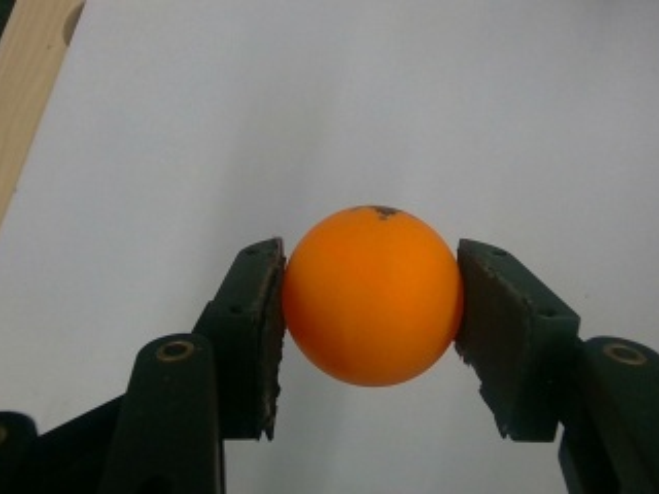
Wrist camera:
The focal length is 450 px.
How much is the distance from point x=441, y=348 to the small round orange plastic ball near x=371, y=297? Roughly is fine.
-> 19 millimetres.
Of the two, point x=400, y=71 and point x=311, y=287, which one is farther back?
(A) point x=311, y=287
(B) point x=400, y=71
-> B
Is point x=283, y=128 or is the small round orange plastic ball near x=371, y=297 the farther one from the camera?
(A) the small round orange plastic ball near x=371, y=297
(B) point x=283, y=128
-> B
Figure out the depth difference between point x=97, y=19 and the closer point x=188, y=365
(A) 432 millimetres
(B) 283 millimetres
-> B
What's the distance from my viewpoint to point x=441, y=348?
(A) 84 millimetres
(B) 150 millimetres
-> A
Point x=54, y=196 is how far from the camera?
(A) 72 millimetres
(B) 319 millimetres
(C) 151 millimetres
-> B
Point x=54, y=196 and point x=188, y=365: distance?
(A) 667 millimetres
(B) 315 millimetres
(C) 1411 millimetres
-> B
